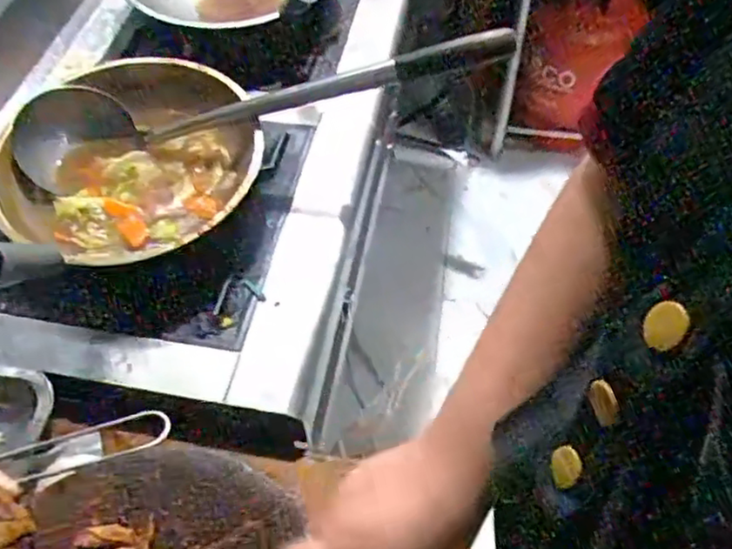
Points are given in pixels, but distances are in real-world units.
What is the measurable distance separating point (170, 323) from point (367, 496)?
0.278 metres

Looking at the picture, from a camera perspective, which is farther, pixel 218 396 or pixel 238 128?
pixel 238 128

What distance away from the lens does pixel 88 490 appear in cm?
49.1

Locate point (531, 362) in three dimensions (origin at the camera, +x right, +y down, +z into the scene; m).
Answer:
(0.106, 0.056, 0.419)

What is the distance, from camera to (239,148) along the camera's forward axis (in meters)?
0.683

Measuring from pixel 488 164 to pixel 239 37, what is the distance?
989mm

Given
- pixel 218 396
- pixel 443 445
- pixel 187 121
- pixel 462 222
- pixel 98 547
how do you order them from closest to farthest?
1. pixel 443 445
2. pixel 98 547
3. pixel 218 396
4. pixel 187 121
5. pixel 462 222

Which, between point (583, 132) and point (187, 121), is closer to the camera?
point (187, 121)

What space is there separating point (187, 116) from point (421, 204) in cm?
95.7

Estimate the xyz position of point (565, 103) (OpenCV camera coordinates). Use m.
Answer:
(0.519, -0.444, 1.696)

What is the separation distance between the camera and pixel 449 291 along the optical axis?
156.9 cm

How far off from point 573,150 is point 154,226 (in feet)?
4.832

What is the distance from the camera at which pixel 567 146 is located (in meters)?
1.801

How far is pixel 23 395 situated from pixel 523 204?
4.778 feet

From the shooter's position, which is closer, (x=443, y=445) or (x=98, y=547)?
(x=443, y=445)

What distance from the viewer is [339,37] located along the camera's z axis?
2.769 feet

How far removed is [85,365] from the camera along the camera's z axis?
0.578 metres

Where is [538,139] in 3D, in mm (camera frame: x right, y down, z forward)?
(470, -368, 1777)

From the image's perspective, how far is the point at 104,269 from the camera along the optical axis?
22.69 inches

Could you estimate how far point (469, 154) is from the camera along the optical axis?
1488 millimetres

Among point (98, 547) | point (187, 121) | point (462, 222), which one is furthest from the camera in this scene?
point (462, 222)

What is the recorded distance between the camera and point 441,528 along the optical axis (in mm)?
376

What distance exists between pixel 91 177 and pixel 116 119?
6.7 centimetres
